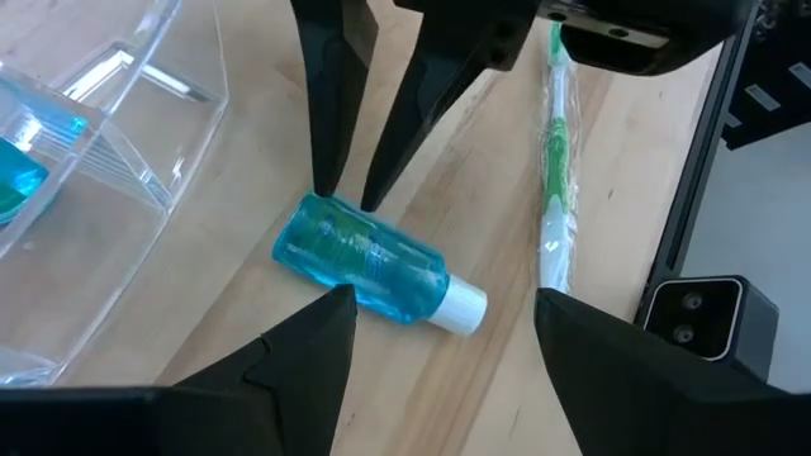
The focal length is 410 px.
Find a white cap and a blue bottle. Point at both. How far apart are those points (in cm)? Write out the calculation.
White cap: at (458, 316), depth ≈ 17.3 cm
Blue bottle: at (338, 247), depth ≈ 16.3 cm
Difference across the image ≈ 5.6 cm
Depth difference = 17.3 - 16.3 = 1.0 cm
Total distance = √(difference across the image² + depth difference²) = √(5.6² + 1.0²) = 5.7 cm
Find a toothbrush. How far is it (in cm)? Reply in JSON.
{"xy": [555, 221], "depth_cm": 21.1}
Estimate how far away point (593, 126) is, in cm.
24.8
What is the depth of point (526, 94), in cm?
23.7
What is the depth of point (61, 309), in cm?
14.6
